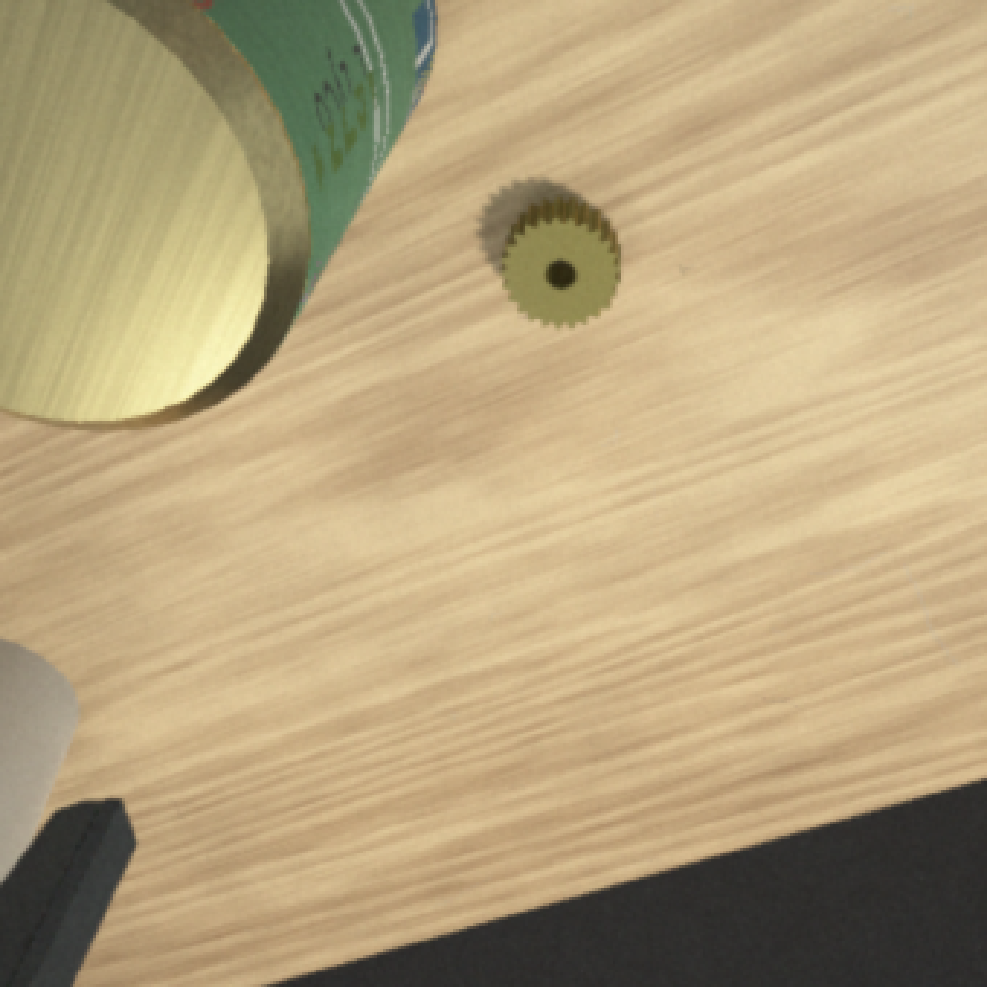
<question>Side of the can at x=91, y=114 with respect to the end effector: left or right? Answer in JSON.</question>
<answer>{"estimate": "left"}</answer>
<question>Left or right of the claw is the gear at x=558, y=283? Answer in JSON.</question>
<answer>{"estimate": "left"}</answer>
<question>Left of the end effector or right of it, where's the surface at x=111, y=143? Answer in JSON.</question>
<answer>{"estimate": "left"}</answer>
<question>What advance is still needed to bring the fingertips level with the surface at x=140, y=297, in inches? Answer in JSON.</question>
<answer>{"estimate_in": 2.2}</answer>
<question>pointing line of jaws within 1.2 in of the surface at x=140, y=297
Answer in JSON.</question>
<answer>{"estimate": false}</answer>
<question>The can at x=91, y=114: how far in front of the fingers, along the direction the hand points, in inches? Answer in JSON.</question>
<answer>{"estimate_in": 2.1}</answer>
